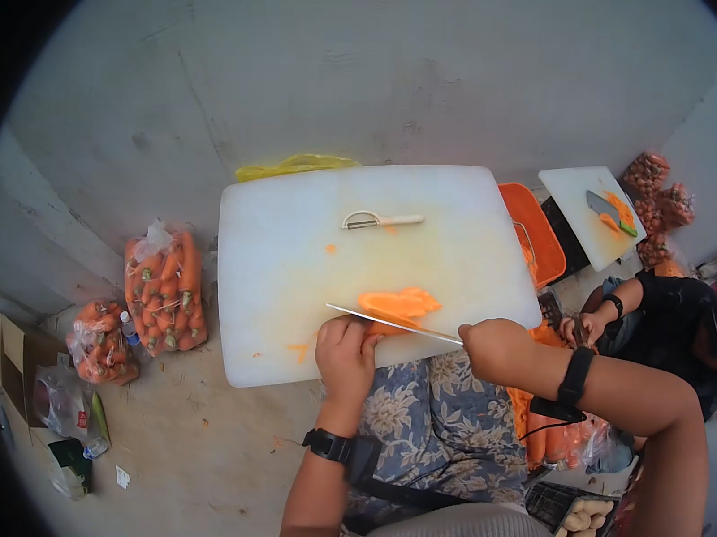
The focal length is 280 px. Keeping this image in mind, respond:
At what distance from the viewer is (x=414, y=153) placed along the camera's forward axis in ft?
2.511

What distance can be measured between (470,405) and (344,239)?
348 mm

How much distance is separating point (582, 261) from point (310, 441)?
2.711 feet

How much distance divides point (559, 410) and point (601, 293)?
0.579 meters

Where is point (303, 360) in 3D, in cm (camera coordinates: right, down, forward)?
(-8.2, 13.2, 38.0)

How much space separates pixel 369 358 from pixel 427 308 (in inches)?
4.94

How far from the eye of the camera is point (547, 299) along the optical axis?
0.649m

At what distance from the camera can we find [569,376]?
200 mm

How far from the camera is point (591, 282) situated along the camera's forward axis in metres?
0.974

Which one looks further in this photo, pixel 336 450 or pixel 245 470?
pixel 245 470

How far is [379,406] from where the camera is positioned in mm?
377

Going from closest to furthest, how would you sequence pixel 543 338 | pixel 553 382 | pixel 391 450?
1. pixel 553 382
2. pixel 391 450
3. pixel 543 338

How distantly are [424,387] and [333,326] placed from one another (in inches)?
7.35

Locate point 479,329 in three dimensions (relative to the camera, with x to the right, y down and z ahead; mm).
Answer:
(138, 69, 289)

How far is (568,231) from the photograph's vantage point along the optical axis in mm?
638

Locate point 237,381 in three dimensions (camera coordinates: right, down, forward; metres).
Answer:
(-0.184, 0.164, 0.357)

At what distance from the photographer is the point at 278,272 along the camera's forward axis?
424 mm

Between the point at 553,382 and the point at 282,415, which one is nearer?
the point at 553,382

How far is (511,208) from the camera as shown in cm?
71.3

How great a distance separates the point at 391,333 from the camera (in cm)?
38.4

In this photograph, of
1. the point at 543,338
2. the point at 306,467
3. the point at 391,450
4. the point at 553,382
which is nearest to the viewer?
the point at 553,382

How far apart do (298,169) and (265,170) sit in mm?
86

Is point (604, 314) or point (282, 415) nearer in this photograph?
point (604, 314)
